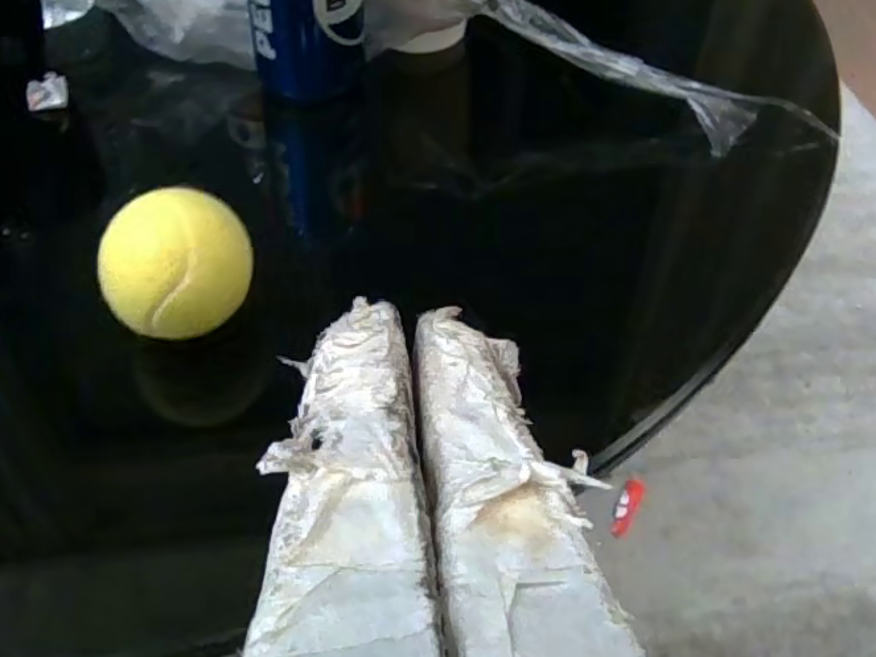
Question: Is the breadth of the tennis ball at pixel 175,261 smaller than 12 cm?
Answer: yes

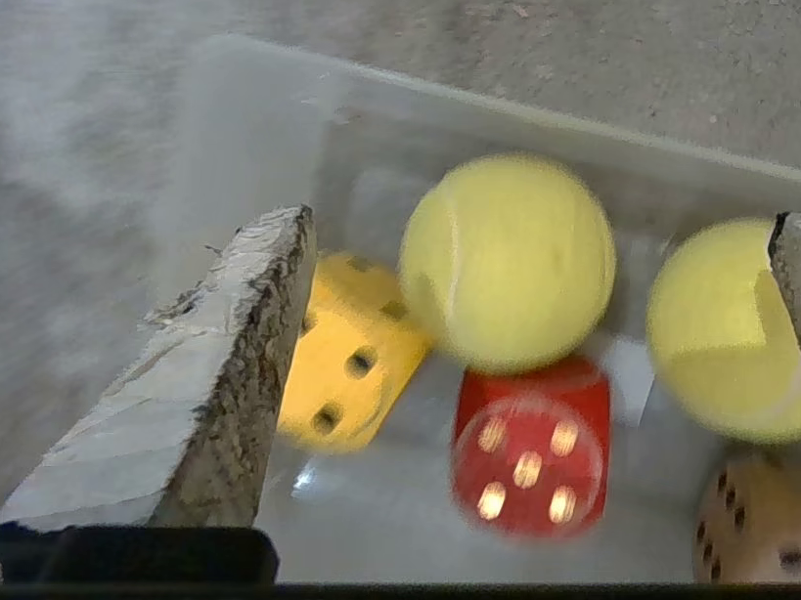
Question: Is the breadth of the yellow-green tennis ball at pixel 509,247 smaller than 9.1 cm?
Answer: yes

